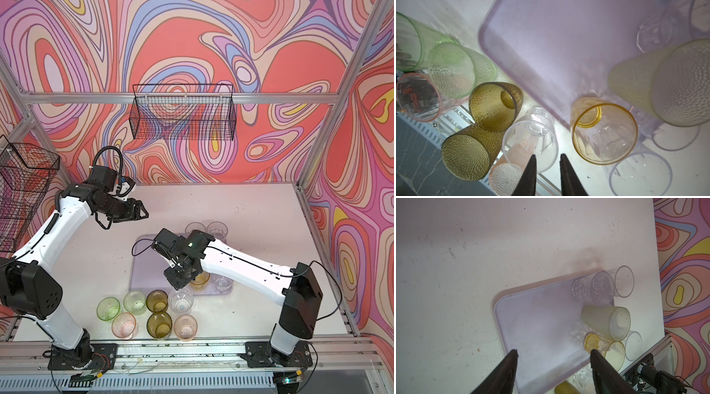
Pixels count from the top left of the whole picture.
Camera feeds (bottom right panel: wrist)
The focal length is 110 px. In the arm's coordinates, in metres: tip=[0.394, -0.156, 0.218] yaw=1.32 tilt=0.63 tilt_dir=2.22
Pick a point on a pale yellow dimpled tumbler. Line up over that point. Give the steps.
Pale yellow dimpled tumbler: at (606, 321)
Where the gripper would land: (520, 317)
Error right in the picture ≈ 0.185 m
Error up in the picture ≈ -0.009 m
Picture right, in the arm's axes = (cos(yaw), sin(yaw)) = (cos(1.32), sin(1.32)) = (0.248, 0.969)
Picture up, in the arm's axes = (-sin(yaw), cos(yaw)) = (-0.969, 0.248)
Move = error right * picture right + error up * picture up = 0.185 * (0.248, 0.969) + (-0.009) * (-0.969, 0.248) = (0.055, 0.177) m
Goal = tip + move = (0.394, -0.156) + (0.055, 0.177) = (0.449, 0.021) m
Length of the move = sqrt(0.055^2 + 0.177^2) = 0.185 m
Lined up before moving (within 0.02 m)? 0.185 >= 0.02, so no
